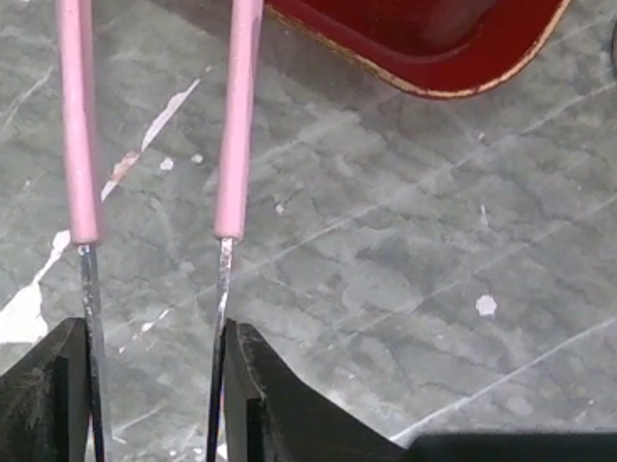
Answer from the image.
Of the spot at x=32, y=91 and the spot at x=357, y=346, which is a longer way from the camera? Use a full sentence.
In this photo, of the spot at x=32, y=91 and the spot at x=357, y=346, the more distant one is the spot at x=357, y=346.
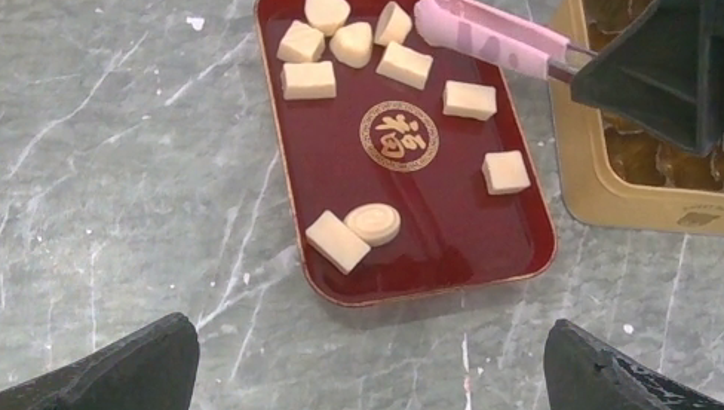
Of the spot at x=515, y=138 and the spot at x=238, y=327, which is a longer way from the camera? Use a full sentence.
In this photo, of the spot at x=515, y=138 and the spot at x=238, y=327, the more distant one is the spot at x=515, y=138.
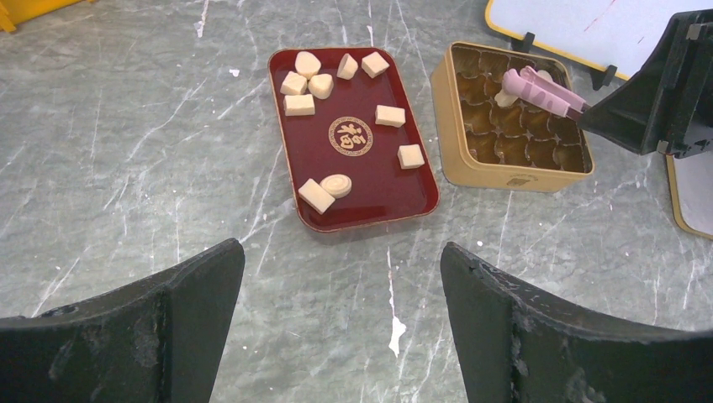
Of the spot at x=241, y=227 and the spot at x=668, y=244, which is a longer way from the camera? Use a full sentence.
In this photo, of the spot at x=241, y=227 and the spot at x=668, y=244, the more distant one is the spot at x=668, y=244.
